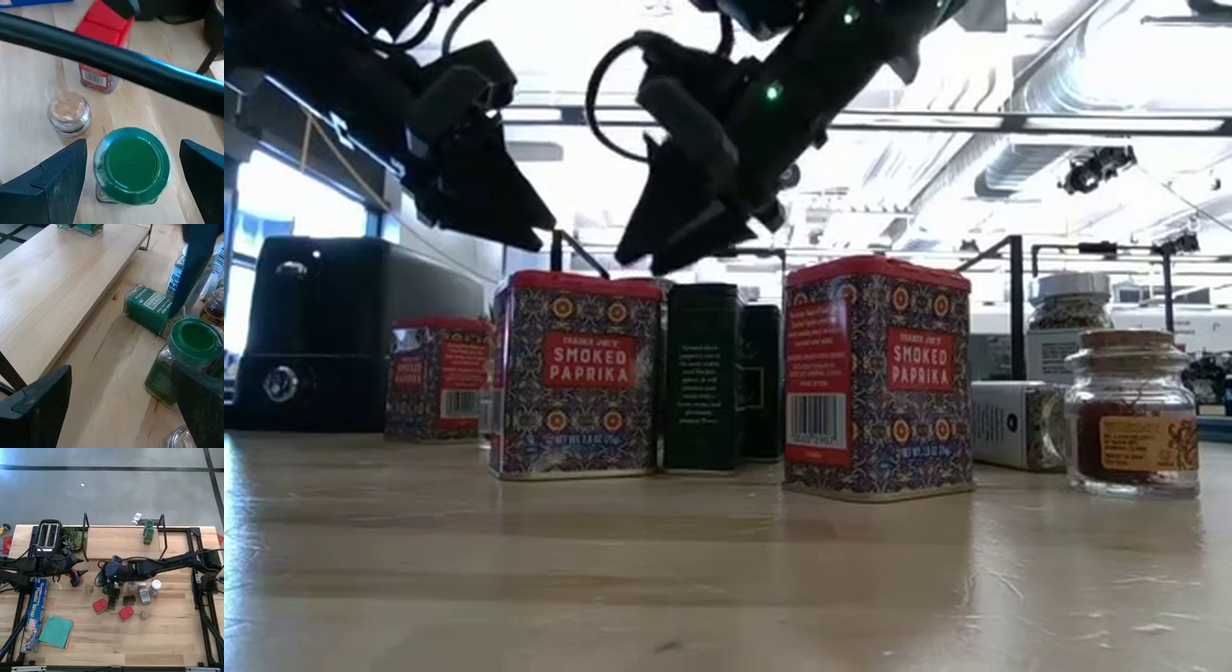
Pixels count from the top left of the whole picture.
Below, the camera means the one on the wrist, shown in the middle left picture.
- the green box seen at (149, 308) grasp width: 6.7cm
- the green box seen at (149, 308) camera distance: 28.4cm
